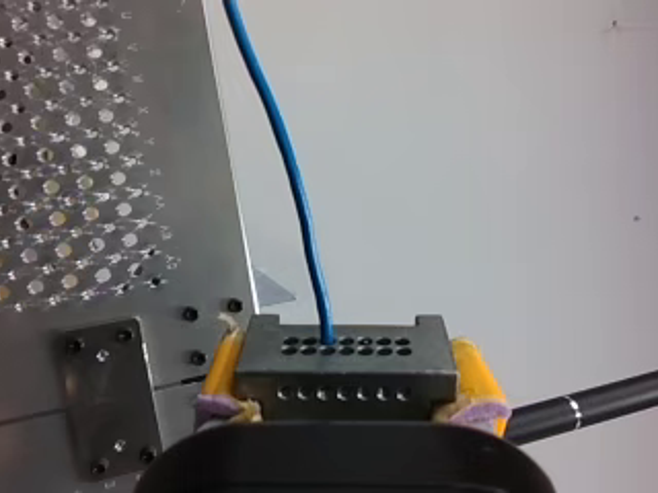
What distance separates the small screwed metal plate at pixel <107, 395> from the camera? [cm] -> 39.8
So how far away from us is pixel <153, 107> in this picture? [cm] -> 40.7
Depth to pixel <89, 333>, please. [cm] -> 39.5
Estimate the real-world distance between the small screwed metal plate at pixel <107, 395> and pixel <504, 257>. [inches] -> 36.3
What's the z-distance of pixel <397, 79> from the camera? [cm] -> 113.0
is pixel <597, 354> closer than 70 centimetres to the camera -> no
